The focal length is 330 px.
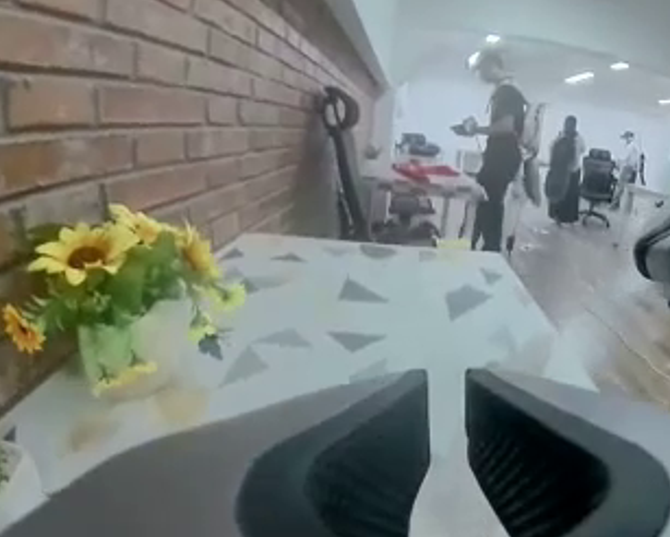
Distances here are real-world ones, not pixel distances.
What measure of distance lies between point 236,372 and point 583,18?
3709mm

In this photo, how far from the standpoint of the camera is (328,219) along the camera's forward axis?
1618 mm

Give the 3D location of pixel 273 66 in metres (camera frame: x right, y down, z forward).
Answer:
(-0.183, -0.503, 0.772)

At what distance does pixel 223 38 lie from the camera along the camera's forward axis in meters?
0.541

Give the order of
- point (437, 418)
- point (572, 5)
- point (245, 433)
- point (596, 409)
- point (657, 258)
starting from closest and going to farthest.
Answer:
point (596, 409), point (245, 433), point (657, 258), point (437, 418), point (572, 5)

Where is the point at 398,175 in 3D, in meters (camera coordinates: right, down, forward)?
(0.344, -0.527, 1.802)

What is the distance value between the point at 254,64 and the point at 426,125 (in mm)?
2963

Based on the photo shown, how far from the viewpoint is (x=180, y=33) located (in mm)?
435

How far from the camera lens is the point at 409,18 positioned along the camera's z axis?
240.6cm

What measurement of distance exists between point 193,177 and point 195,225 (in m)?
0.084

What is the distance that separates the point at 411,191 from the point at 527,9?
233.8 centimetres

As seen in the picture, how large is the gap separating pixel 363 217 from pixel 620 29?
132.49 inches

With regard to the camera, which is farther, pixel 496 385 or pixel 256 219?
pixel 256 219

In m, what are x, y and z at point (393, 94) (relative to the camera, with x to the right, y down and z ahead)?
(0.481, -1.622, 2.786)

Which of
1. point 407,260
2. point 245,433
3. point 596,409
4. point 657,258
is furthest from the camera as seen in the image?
point 407,260

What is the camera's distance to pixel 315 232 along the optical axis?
142.8cm

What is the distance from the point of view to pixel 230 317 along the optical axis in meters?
0.474

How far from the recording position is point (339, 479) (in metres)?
0.081

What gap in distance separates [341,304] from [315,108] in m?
0.936

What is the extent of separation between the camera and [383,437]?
0.095m

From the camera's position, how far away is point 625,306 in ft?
5.516

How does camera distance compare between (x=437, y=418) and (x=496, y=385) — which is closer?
(x=496, y=385)

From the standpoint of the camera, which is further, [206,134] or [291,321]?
[206,134]
